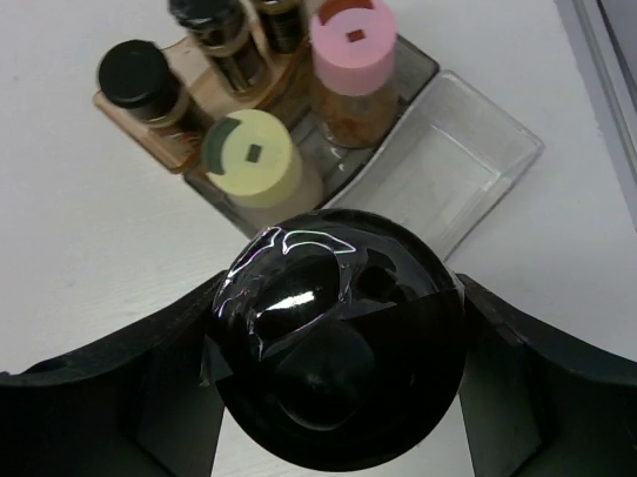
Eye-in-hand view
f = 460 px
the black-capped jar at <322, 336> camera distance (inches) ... 4.1
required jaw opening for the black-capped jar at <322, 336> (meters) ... 0.063
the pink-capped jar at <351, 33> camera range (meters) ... 0.245
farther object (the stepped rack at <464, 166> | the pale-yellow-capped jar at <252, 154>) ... stepped rack
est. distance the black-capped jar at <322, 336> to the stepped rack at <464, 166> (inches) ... 10.3
